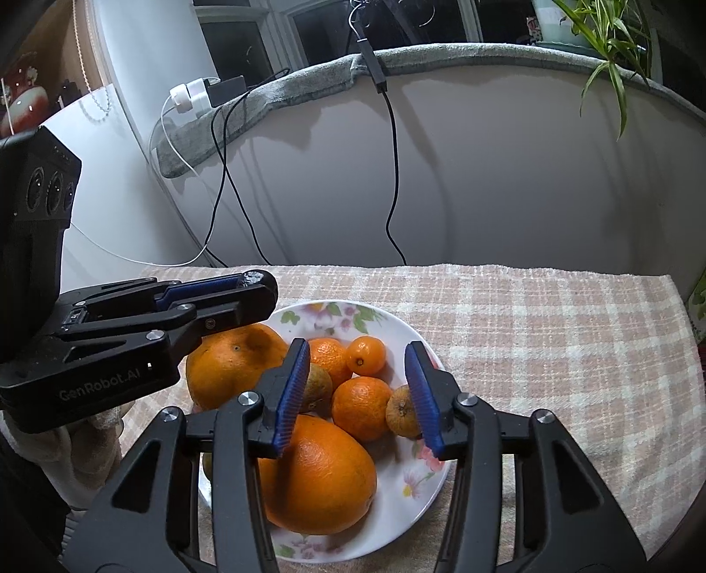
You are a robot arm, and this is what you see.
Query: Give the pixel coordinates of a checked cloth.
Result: x=551, y=334
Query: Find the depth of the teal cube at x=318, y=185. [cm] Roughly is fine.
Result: No teal cube in view
